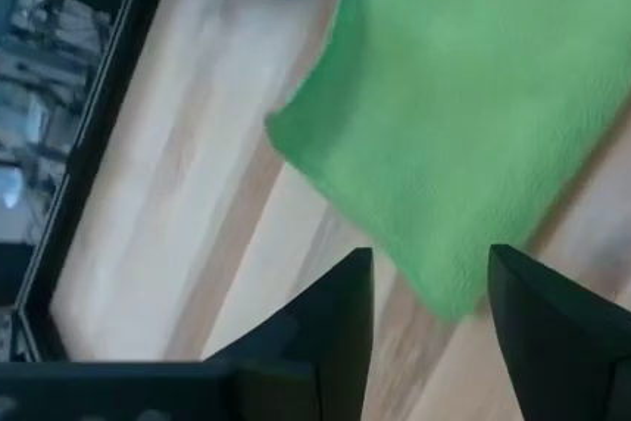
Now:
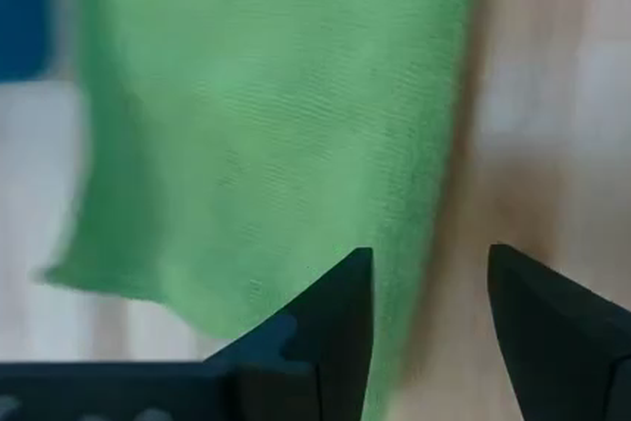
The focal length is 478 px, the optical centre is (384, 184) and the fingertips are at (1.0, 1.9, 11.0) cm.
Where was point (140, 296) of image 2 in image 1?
[302, 169]
